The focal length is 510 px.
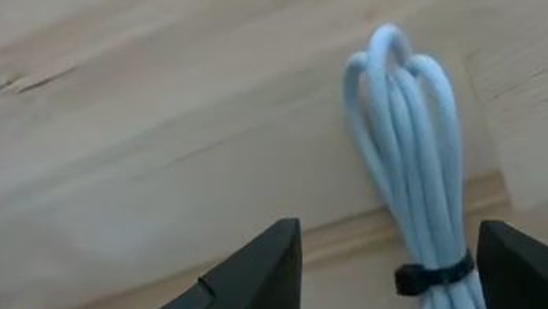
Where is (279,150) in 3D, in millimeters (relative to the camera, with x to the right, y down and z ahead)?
(2, -1, 123)

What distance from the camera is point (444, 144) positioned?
0.104 metres

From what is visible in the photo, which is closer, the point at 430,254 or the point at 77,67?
the point at 430,254

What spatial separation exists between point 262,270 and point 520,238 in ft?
0.160

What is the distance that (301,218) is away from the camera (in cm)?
12.2

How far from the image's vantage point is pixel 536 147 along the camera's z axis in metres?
0.104

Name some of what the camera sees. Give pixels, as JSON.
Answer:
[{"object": "black tie", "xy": [435, 275]}]

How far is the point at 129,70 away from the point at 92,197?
34 mm

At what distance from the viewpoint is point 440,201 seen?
0.343 feet

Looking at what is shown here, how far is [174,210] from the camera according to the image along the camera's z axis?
133 millimetres

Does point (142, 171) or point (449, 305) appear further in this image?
point (142, 171)

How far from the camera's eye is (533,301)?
0.251 ft

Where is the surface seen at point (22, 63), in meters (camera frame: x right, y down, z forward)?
(-0.063, -0.023, 0.142)

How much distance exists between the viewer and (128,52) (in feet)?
0.435

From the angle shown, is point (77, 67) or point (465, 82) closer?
point (465, 82)

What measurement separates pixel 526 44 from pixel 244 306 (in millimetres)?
80

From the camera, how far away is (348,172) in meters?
0.118

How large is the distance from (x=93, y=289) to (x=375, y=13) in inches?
3.96
